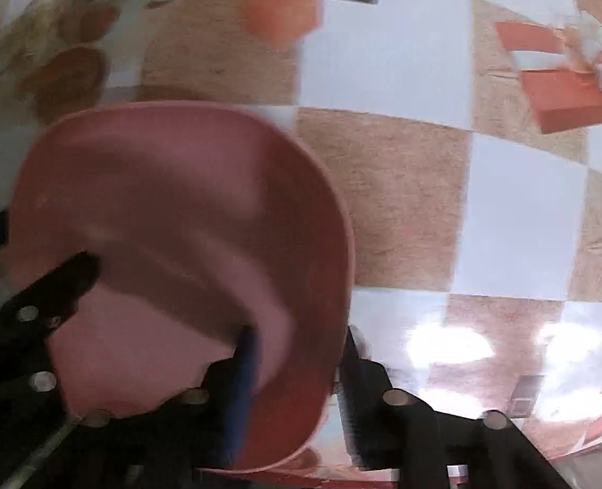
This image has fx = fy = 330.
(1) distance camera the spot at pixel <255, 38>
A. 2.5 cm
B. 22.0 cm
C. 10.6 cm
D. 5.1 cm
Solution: C
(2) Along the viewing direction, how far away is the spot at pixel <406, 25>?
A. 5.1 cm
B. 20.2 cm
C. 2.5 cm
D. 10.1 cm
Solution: D
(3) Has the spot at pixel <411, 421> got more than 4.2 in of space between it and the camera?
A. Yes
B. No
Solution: B
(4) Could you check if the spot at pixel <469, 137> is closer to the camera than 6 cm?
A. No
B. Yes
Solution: A
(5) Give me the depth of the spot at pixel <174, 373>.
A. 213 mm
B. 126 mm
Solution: B
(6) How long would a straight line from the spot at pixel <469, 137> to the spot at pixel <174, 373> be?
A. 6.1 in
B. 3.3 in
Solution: A
